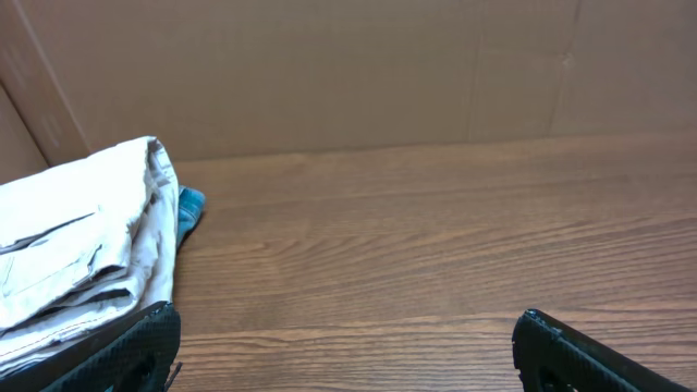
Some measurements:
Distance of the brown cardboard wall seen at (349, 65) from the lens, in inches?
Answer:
about 21.8 inches
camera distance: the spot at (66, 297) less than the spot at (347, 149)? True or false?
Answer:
true
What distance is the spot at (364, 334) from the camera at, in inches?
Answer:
about 11.4 inches
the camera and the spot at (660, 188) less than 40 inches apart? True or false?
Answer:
true
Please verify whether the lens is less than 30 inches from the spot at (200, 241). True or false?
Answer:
true
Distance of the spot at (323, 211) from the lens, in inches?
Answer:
about 17.9 inches
